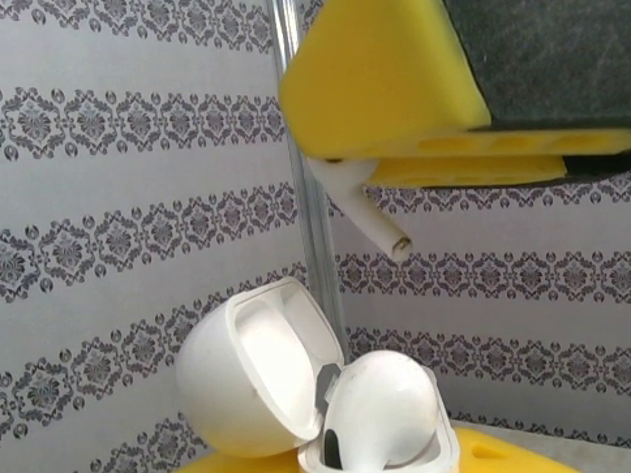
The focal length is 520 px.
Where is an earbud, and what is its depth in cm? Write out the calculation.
Location: (380, 424)
Edge pixels: (327, 411), (437, 411)
Span in the image = 437 − 327 = 110 px
Physical span ≈ 1.5 cm
Distance = focal length × physical span ÷ span in the image = 520 × 1.5 ÷ 110 = 7.1 cm
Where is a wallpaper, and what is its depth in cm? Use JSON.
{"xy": [133, 202], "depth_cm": 61.0}
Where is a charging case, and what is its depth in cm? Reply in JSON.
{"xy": [278, 317], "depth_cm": 8.7}
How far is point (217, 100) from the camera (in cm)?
71.6
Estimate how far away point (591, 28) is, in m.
0.071
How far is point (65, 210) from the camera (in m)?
0.543
